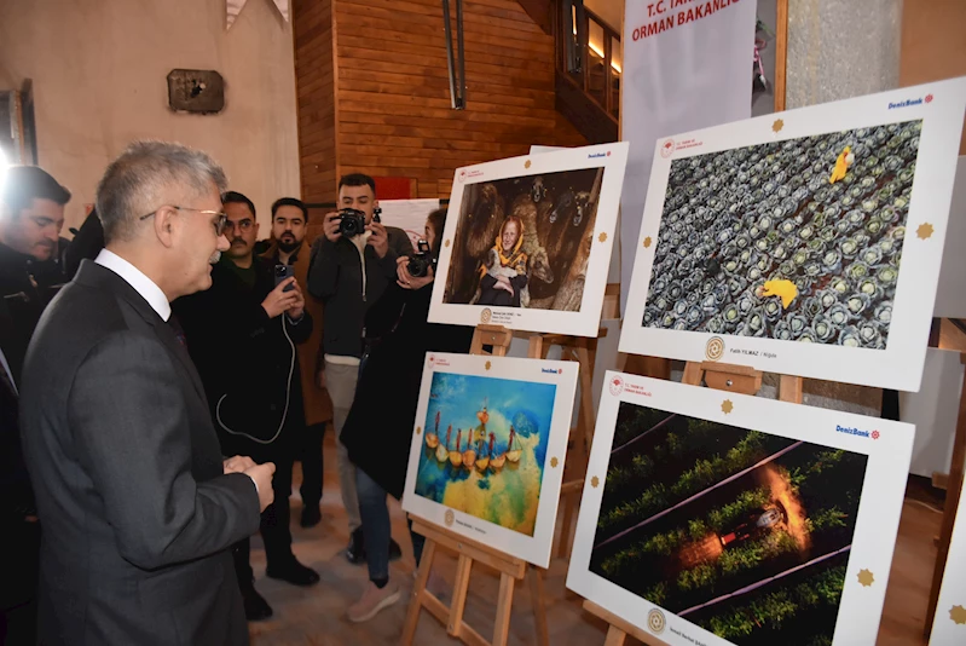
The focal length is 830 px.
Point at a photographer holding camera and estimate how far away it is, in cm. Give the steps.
Location: (394, 405)
Endpoints: (362, 619), (431, 213)
Size in pixels = sqrt((431 - 362)^2 + (619 - 213)^2) = 412 px
Actual size: about 150.9 cm
Distance = focal length * actual size / size in pixels = 830 * 150.9 / 412 = 304.0 cm
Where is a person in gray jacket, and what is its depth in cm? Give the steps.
Location: (345, 311)
Endpoints: (348, 558), (356, 173)
Size in pixels = sqrt((356 - 348)^2 + (558 - 173)^2) = 385 px
Actual size: about 168.2 cm
Distance = focal length * actual size / size in pixels = 830 * 168.2 / 385 = 362.6 cm
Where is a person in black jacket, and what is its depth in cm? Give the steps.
Location: (253, 380)
Endpoints: (231, 191), (271, 612)
Size in pixels = sqrt((271 - 231)^2 + (612 - 191)^2) = 423 px
Actual size: about 160.1 cm
Distance = focal length * actual size / size in pixels = 830 * 160.1 / 423 = 314.1 cm
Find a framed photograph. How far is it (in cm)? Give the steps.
Location: (492, 450)
Endpoints: (492, 358), (492, 544)
Size in pixels = 544 - 358 = 186 px
Actual size: about 57.3 cm
Distance = focal length * actual size / size in pixels = 830 * 57.3 / 186 = 255.7 cm
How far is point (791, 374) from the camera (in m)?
1.997
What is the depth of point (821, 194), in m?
2.019
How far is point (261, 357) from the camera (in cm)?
315.3
